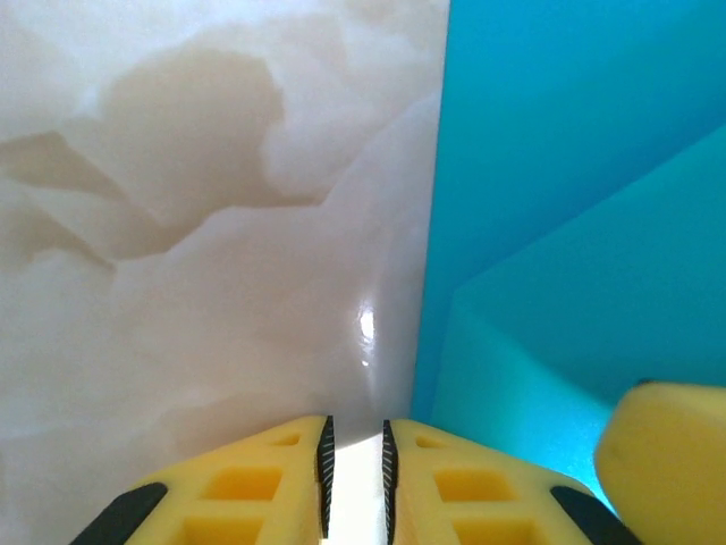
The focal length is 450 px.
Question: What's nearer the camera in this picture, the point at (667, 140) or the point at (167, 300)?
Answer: The point at (167, 300)

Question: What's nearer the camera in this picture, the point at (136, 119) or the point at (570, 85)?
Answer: The point at (136, 119)

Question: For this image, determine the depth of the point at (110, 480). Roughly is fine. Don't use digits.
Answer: Eight centimetres

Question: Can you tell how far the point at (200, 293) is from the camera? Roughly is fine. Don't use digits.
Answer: Seven centimetres

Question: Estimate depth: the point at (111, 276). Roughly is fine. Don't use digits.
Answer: Seven centimetres

